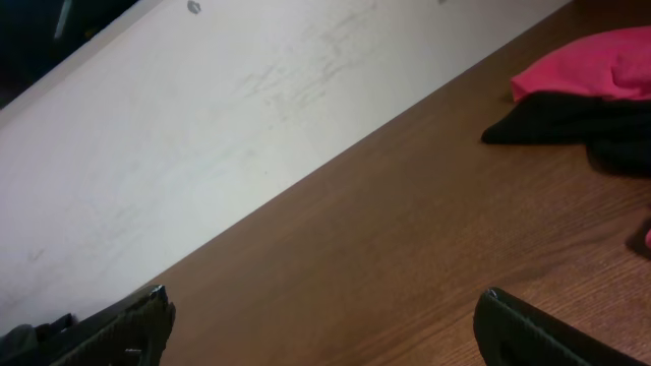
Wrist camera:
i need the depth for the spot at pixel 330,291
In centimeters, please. 35.8 cm.
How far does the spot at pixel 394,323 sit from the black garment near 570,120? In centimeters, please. 27.0 cm.
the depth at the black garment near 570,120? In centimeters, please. 33.3 cm.
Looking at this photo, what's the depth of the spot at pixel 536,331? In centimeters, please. 6.9 cm.
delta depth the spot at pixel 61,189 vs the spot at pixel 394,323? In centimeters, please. 30.1 cm.
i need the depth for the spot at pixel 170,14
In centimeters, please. 50.2 cm.
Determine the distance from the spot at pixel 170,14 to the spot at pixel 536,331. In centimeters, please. 59.0 cm.
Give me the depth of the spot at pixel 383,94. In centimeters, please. 59.5 cm.
